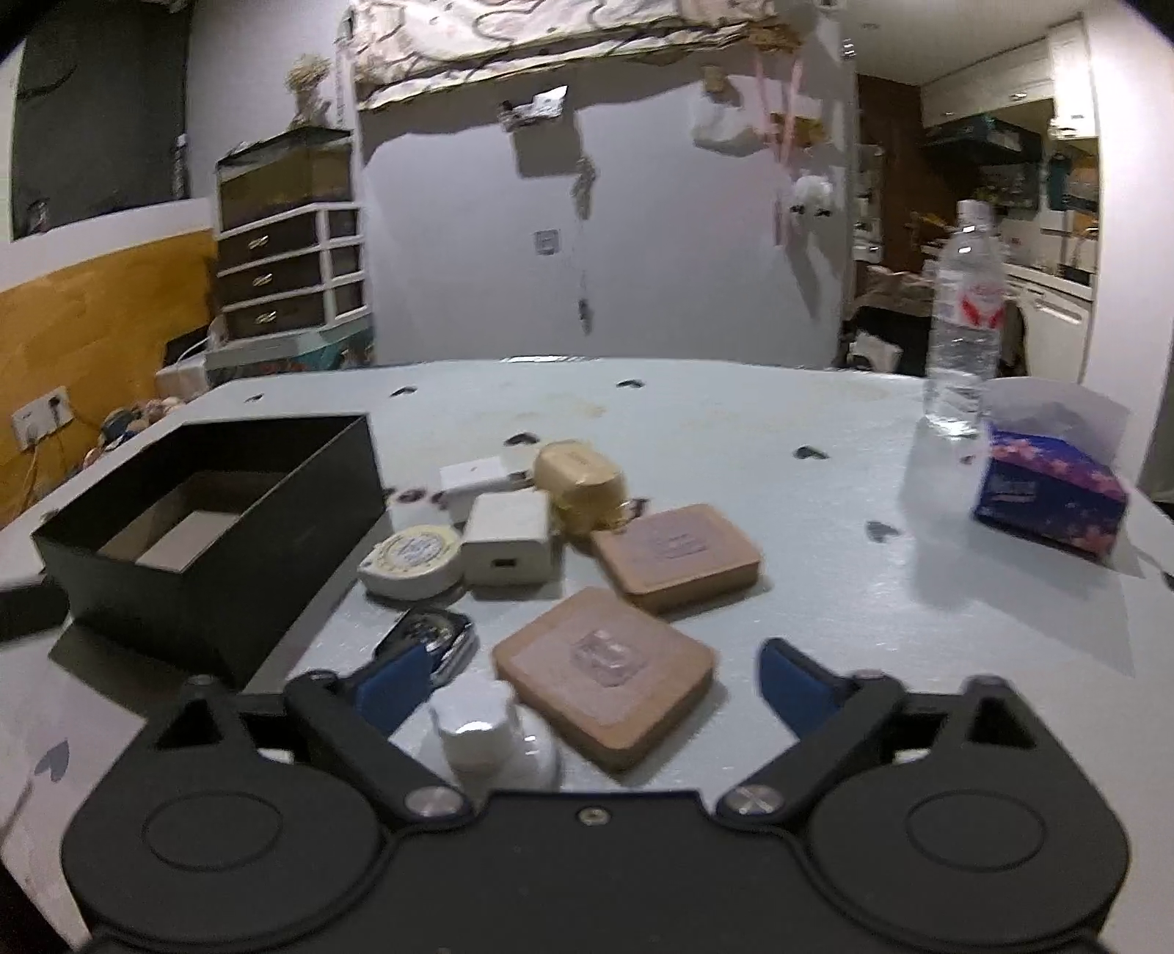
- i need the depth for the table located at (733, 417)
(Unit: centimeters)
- The table located at (733, 417) sits about 47.9 centimeters away.
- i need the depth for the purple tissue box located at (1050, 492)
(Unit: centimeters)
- The purple tissue box located at (1050, 492) sits about 26.7 centimeters away.
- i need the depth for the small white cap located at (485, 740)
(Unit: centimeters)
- The small white cap located at (485, 740) sits about 15.9 centimeters away.
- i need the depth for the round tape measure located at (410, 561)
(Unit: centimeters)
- The round tape measure located at (410, 561) sits about 27.2 centimeters away.
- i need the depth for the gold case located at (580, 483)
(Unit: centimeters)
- The gold case located at (580, 483) sits about 29.5 centimeters away.
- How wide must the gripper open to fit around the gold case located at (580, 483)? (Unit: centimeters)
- About 4.3 centimeters.
